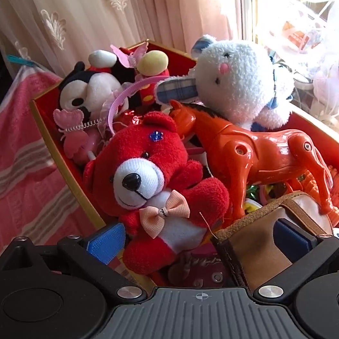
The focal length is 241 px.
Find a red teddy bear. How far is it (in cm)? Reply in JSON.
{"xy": [155, 178], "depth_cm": 15.2}
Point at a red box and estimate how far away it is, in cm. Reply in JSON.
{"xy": [44, 120], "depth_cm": 29.2}
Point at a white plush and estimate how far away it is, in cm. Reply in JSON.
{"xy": [239, 81], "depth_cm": 20.2}
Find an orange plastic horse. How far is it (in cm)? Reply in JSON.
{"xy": [258, 152], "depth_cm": 19.4}
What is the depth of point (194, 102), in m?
0.23
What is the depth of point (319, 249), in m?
0.08
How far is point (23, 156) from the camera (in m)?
0.52
